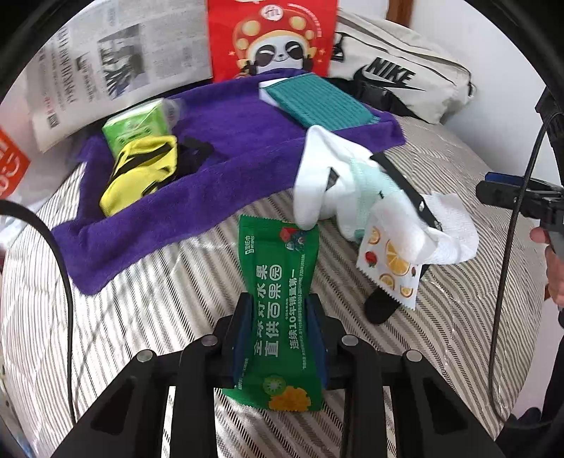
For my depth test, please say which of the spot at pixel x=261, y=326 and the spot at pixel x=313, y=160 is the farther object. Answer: The spot at pixel x=313, y=160
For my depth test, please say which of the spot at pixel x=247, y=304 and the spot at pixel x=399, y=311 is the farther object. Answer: The spot at pixel x=399, y=311
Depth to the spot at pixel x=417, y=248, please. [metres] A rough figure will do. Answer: 0.12 m
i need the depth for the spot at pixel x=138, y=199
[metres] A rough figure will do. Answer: 0.12 m
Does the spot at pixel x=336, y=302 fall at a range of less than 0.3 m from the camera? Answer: Yes
